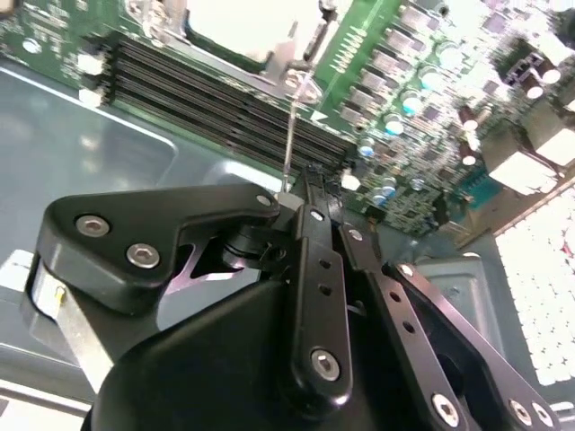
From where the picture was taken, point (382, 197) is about 21.7cm away.
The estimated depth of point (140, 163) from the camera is 19.7cm.
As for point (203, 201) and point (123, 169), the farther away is point (123, 169).
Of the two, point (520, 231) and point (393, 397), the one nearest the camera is point (393, 397).
